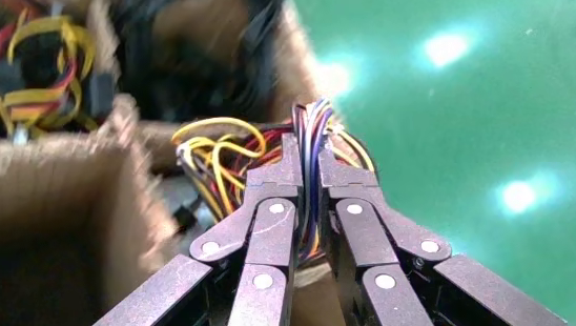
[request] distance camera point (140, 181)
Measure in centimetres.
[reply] 20.0 cm from the camera.
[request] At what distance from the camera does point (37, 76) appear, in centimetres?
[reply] That's 19.9 cm.
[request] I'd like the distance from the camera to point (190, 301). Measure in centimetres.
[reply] It's about 8.8 cm away.
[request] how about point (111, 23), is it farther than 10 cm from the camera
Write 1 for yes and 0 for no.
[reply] 1
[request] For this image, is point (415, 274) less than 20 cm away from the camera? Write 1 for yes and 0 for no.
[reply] 1
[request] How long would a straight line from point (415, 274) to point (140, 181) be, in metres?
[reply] approx 0.138 m
